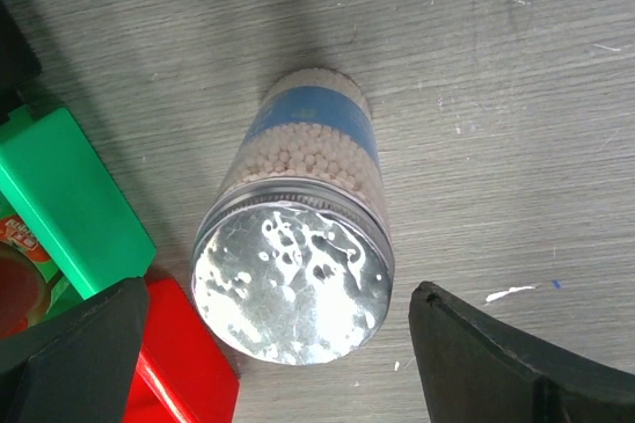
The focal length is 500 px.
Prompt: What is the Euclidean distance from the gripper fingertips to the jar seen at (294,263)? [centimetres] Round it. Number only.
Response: 2

